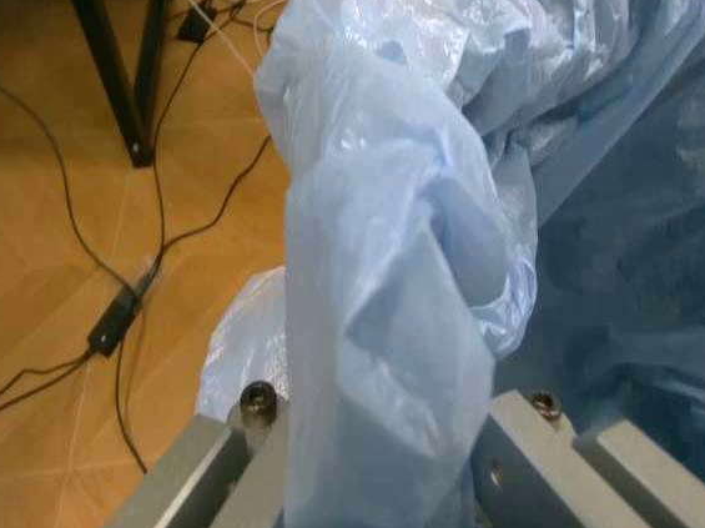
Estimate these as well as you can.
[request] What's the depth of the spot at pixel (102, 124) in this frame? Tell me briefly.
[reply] 48.7 inches or so.
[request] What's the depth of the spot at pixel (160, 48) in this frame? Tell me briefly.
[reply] 53.9 inches or so.
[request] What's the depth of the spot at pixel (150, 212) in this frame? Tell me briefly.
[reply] 43.1 inches or so.
